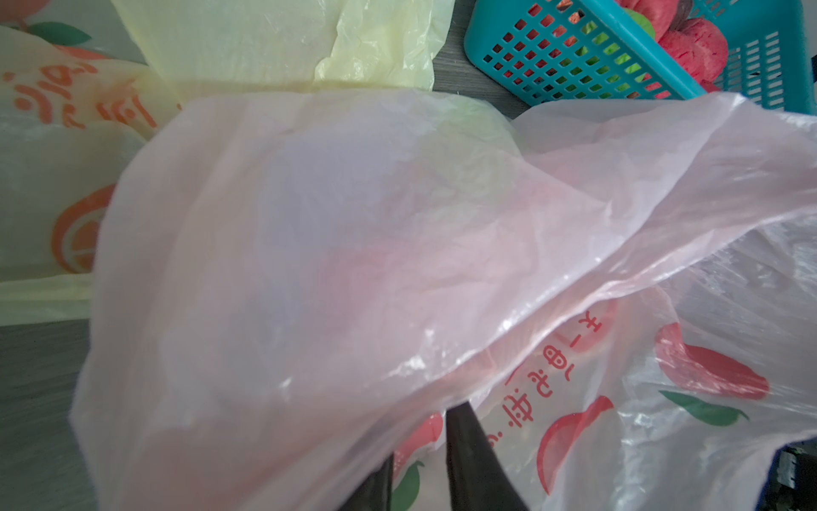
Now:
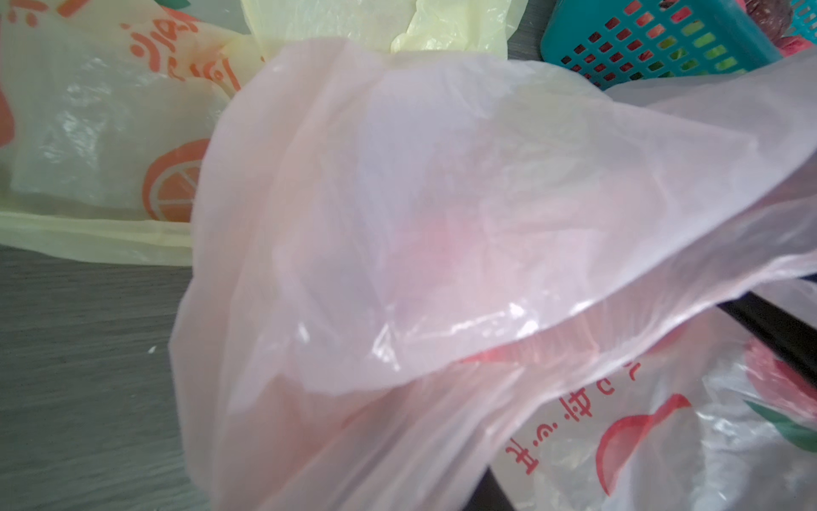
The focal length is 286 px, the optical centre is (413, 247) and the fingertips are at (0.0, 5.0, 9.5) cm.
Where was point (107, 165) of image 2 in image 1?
[6, 225]
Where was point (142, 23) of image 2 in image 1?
[28, 73]
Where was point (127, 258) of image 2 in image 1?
[39, 317]
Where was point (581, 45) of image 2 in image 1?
[498, 45]
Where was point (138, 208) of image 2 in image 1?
[48, 262]
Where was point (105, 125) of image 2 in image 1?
out of view
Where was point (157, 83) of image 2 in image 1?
[51, 134]
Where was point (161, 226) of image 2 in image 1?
[75, 279]
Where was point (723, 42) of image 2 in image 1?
[625, 51]
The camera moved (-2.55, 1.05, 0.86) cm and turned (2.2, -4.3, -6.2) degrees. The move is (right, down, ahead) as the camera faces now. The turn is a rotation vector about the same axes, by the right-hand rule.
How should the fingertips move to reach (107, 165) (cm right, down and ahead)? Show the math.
Match in image 1: (6, 225)
Lens distortion: small
Corrected for the turn = (6, 225) rotated by (-2.2, 4.3, 6.2) degrees = (70, 199)
Parallax in x = 70 − 107 = -37 px
Pixels from centre = 70 − 413 = -343 px
Depth = (focal length × move right − pixels from centre × move ahead) / parallax = (286 × (-2.55) − (-343) × 0.86) / (-37) = (-729.3 − (-294.98)) / (-37) = -434.32 / (-37) = 11.7 cm
Right of the camera ≈ -12.6 cm
Down from the camera ≈ -3.1 cm
From the fingertips = (right, down, depth) − fingertips = (-12.6, -3.1, 11.7) − (0.0, 5.0, 9.5) = (-12.6, -8.1, 2.2) cm
Between the fingers? no
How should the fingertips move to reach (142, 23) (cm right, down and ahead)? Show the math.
Match in image 1: (28, 73)
Lens distortion: small, but non-square pixels can throw off triangulation
Estimated depth ≈ 11.4 cm
Right of the camera ≈ -10.9 cm
Down from the camera ≈ -8.4 cm
From the fingertips = (right, down, depth) − fingertips = (-10.9, -8.4, 11.4) − (0.0, 5.0, 9.5) = (-10.9, -13.4, 1.9) cm
Between the fingers? no
